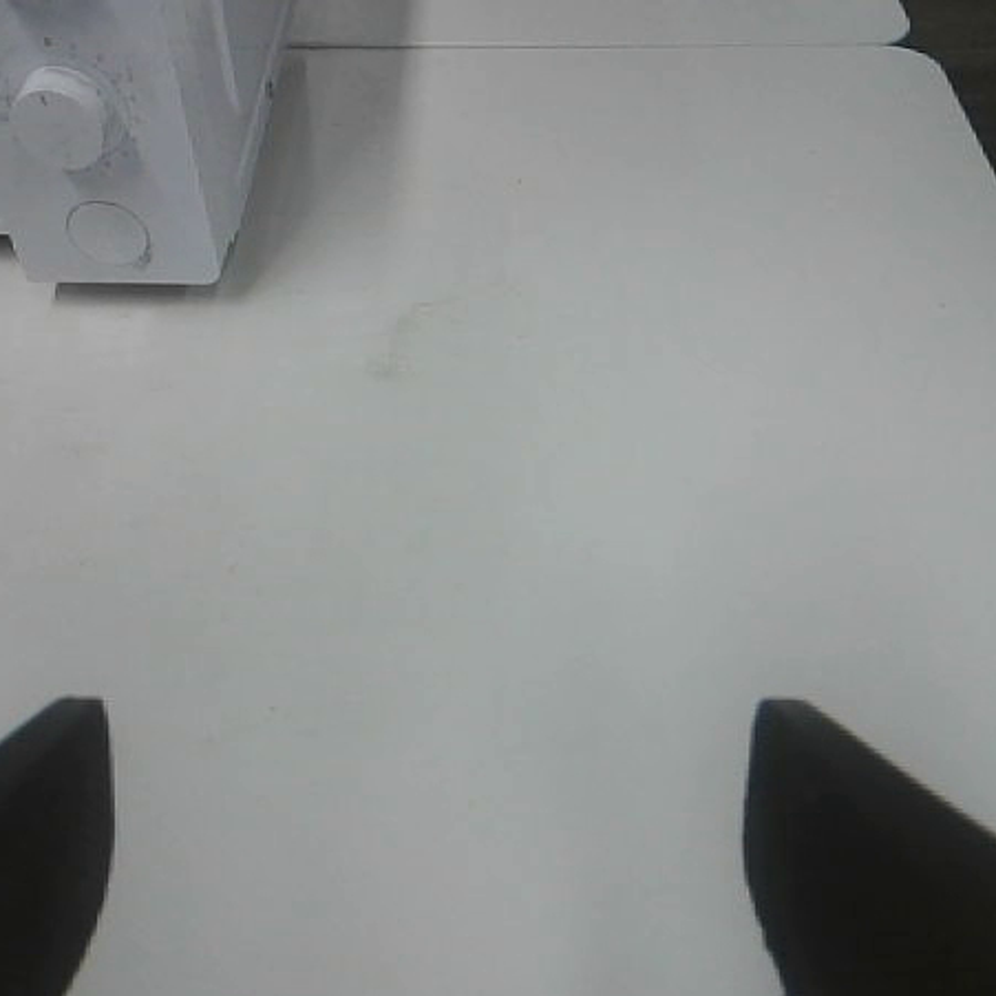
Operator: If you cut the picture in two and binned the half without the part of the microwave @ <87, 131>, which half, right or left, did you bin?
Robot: Right
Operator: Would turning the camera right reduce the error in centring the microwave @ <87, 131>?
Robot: No
